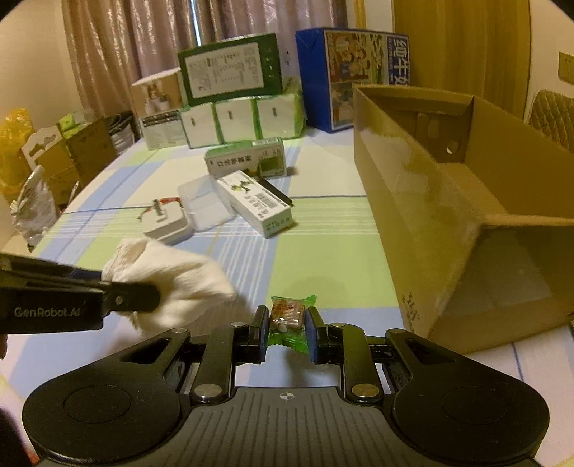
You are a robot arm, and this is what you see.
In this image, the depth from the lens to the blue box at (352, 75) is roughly 46.2cm.
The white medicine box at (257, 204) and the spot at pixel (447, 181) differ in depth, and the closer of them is the spot at pixel (447, 181).
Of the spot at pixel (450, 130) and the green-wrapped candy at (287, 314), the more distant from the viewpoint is the spot at pixel (450, 130).
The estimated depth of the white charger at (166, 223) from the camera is 30.4cm.
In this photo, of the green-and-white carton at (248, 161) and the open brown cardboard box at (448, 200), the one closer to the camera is the open brown cardboard box.
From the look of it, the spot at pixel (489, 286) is 11.1cm from the camera.
